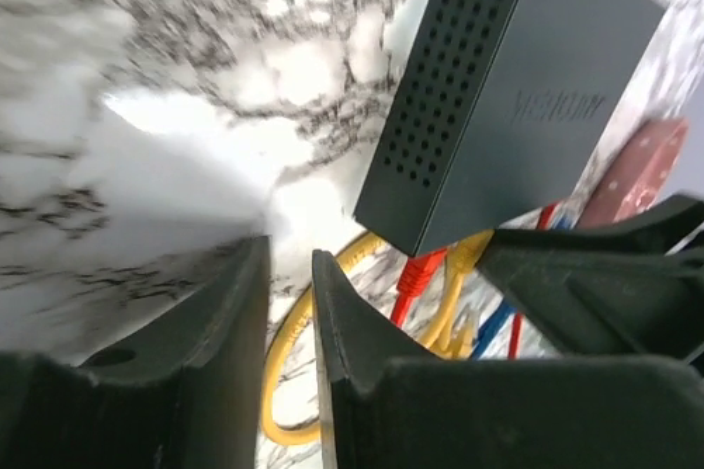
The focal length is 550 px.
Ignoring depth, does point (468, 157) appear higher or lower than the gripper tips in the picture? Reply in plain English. In the picture, point (468, 157) appears higher than the gripper tips.
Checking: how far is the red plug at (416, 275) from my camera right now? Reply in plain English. 20 cm.
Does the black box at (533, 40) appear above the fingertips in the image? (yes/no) Yes.
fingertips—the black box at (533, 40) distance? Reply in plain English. roughly 9 cm
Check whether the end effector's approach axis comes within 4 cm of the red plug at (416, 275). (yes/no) No.
